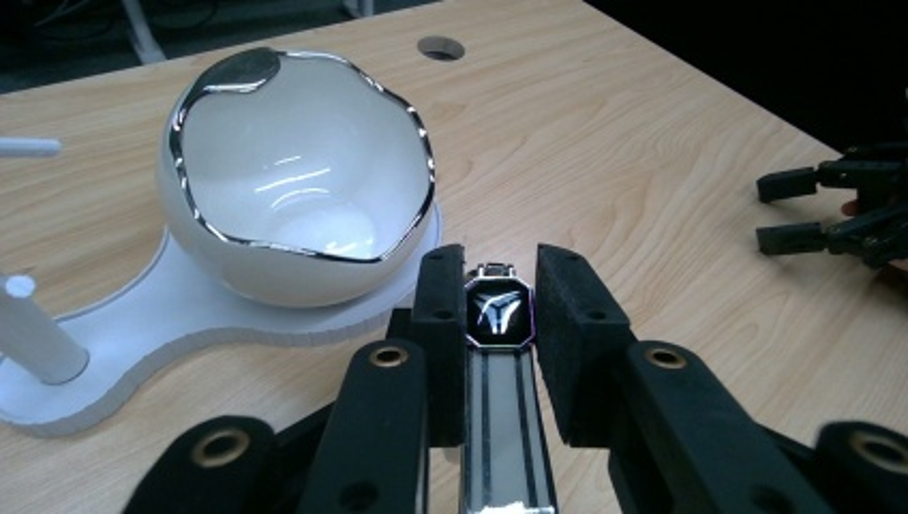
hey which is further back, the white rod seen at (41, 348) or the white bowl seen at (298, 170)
white bowl
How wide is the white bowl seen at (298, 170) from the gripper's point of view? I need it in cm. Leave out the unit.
11.9
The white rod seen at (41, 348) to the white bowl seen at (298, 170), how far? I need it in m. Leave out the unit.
0.146
